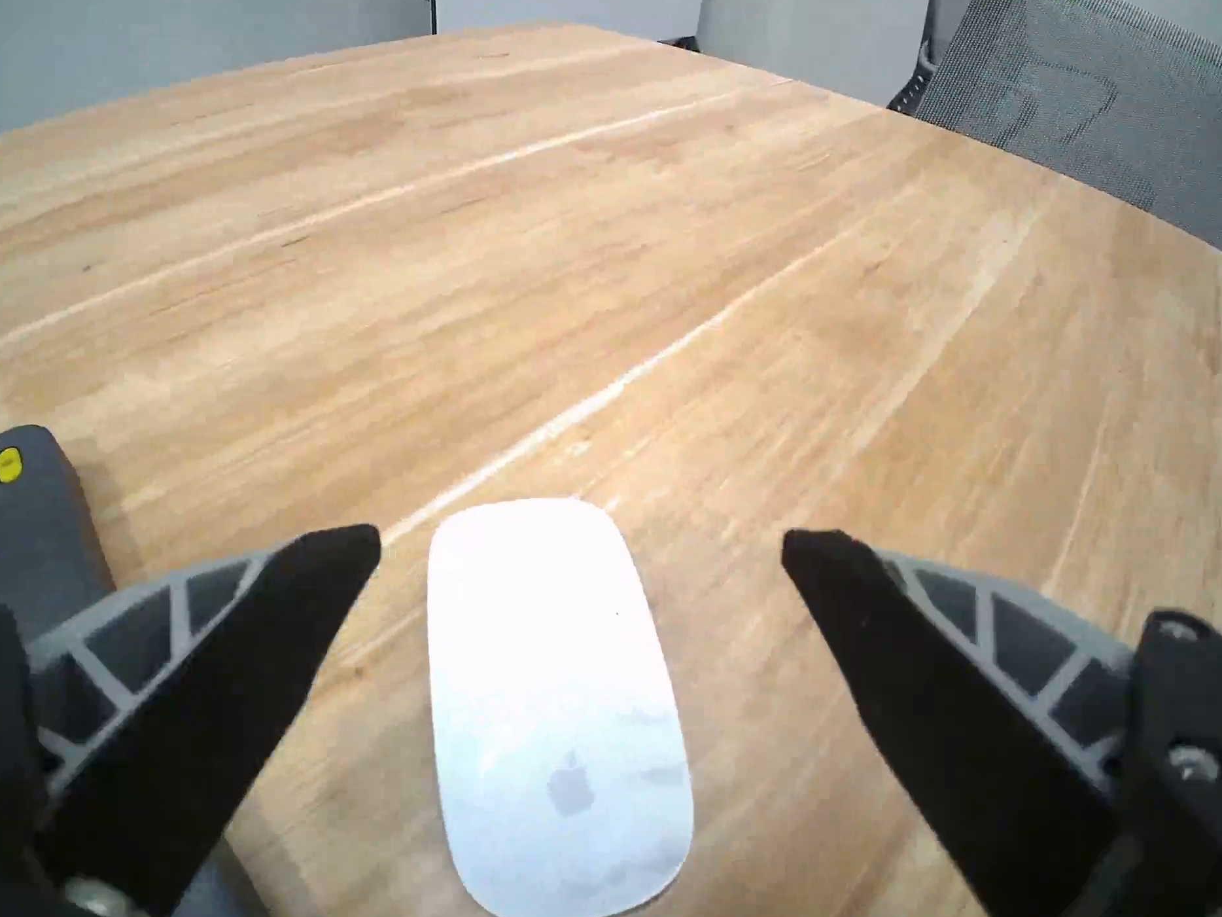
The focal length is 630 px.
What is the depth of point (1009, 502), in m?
0.227
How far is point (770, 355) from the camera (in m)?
0.283
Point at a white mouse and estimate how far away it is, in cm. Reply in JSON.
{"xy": [557, 729], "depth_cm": 14.0}
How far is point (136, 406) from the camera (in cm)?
22.6
